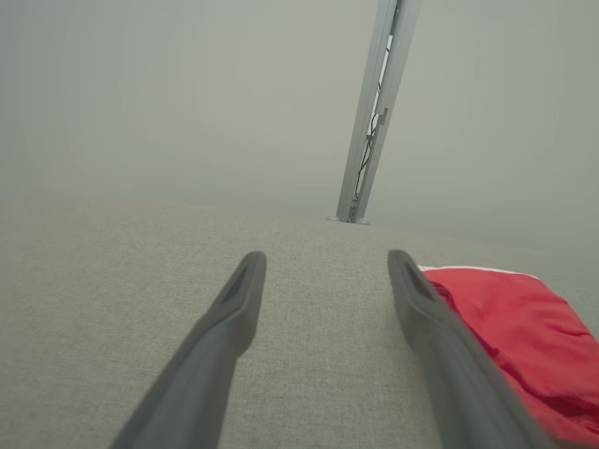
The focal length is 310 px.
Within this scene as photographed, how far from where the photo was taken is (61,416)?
0.18 m

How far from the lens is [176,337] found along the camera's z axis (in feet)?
0.75

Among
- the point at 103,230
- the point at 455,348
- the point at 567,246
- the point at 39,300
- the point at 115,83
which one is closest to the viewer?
the point at 455,348

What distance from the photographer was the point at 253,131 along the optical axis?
64.1 cm

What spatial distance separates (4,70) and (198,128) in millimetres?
378

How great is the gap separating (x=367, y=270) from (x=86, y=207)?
1.131ft

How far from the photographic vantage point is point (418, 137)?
0.63 m

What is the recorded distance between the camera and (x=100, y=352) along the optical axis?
0.700ft

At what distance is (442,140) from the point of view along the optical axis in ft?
2.05

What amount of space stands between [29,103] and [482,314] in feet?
2.81

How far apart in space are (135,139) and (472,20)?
700 mm

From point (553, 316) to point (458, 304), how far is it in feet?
0.31

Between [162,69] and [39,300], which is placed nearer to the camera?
[39,300]

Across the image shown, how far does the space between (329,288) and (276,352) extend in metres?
0.09

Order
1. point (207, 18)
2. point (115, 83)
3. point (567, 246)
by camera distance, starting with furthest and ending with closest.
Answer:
point (567, 246) → point (115, 83) → point (207, 18)

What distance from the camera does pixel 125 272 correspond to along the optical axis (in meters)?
0.28

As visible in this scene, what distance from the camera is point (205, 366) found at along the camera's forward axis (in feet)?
0.22

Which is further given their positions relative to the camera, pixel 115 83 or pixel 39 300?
pixel 115 83

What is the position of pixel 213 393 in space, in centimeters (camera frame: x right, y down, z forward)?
(-1.8, 3.5, 6.6)

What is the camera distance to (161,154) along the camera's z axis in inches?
26.71

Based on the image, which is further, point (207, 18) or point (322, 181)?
point (322, 181)

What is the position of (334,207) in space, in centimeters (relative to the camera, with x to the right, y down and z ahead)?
(8.3, -3.7, 72.0)

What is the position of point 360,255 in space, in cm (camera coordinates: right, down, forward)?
(7.1, 3.7, 35.3)
